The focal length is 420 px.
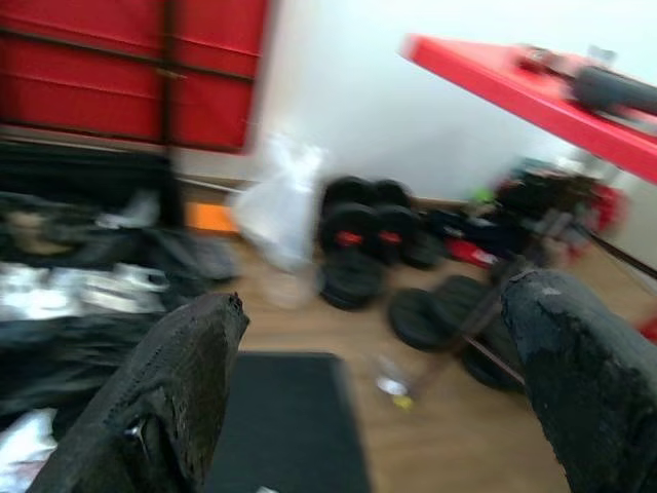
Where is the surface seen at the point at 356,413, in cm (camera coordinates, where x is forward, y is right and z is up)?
(90.5, 6.0, -36.8)

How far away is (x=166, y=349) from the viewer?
7.1 cm

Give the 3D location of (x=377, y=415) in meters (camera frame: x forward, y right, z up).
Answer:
(0.917, 0.106, -0.378)

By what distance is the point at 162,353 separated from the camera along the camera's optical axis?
0.232ft

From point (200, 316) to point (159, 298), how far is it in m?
0.857

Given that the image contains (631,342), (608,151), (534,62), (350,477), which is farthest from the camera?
(350,477)

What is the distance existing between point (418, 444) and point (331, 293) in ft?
1.374

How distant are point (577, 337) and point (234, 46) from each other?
1.145m

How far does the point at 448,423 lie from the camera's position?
94.2 centimetres

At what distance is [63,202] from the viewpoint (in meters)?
0.876

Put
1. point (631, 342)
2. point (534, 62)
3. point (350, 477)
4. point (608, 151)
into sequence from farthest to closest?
point (350, 477) → point (534, 62) → point (608, 151) → point (631, 342)

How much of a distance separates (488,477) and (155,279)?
0.817m

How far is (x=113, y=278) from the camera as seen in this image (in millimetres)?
859

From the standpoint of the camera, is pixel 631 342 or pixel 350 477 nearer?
pixel 631 342

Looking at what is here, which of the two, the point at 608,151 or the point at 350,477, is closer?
the point at 608,151

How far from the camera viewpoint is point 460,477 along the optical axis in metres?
0.856

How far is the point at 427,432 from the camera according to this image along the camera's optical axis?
913mm

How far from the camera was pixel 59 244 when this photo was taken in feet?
2.784

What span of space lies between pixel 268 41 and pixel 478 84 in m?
0.736

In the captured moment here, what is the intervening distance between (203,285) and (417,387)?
51.6cm

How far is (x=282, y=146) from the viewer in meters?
1.212

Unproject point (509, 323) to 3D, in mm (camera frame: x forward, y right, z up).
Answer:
(97, 42, -18)
